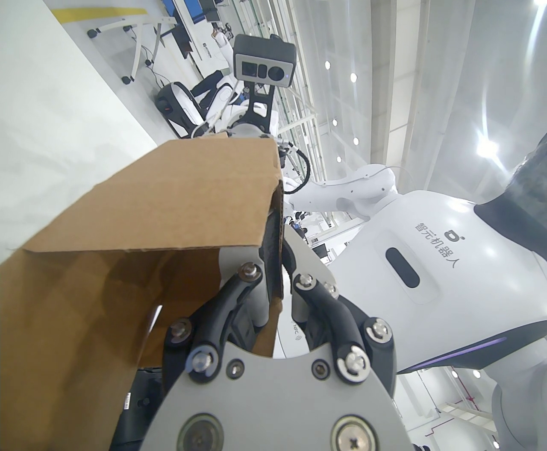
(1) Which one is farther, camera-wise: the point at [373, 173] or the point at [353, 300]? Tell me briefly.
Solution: I'd go with the point at [373, 173].
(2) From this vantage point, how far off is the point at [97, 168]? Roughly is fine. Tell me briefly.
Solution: The point at [97, 168] sits about 33cm away.
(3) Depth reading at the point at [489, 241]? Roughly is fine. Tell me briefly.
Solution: Approximately 26cm.
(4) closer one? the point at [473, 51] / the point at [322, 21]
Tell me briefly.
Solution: The point at [473, 51], it seems.
